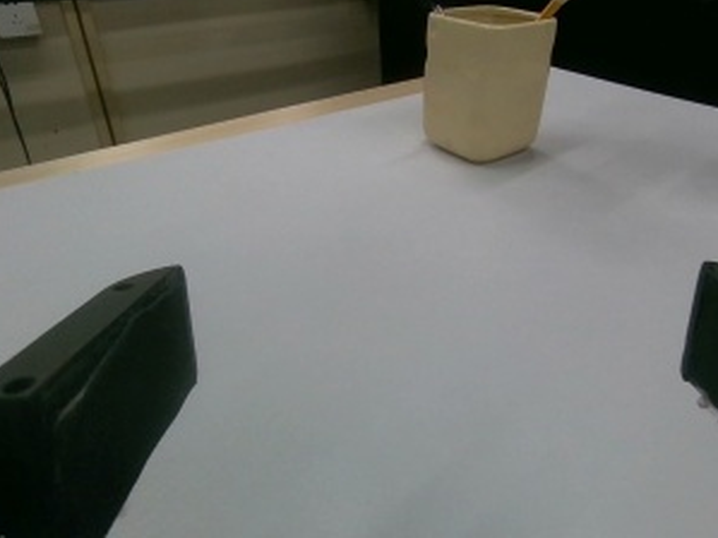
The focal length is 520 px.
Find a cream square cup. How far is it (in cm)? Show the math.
Position in the image: (486, 78)
Endpoints: (427, 74), (543, 93)
Span in the image = sqrt((543 - 427)**2 + (93 - 74)**2) = 118 px
Real span ~ 9.7 cm
Distance = focal length * real span / span in the image = 520 * 9.7 / 118 = 42.7 cm
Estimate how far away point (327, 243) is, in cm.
33.1
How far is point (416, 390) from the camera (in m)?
0.231
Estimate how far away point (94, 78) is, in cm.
133.9
